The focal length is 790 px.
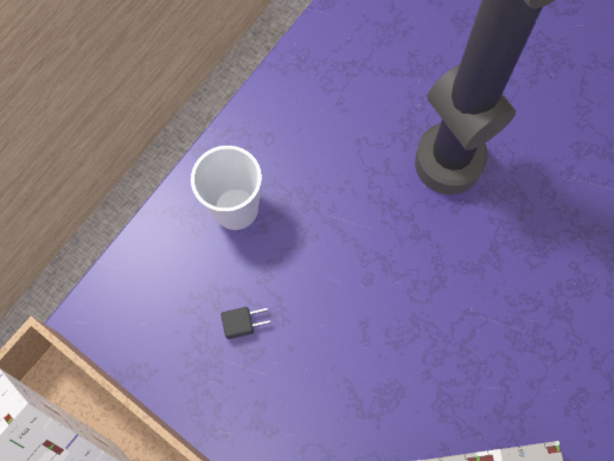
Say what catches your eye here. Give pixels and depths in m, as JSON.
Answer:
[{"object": "charger", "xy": [240, 322], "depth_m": 0.776}, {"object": "cup", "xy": [228, 185], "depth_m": 0.823}]

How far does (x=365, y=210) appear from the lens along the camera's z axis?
82.8 centimetres

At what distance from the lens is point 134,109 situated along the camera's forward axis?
1.448 m

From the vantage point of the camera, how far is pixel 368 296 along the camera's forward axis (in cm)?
79.9

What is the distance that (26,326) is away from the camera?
0.721 m

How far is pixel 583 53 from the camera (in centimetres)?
87.8

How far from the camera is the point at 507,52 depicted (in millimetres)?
586

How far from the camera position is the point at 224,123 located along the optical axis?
33.91 inches
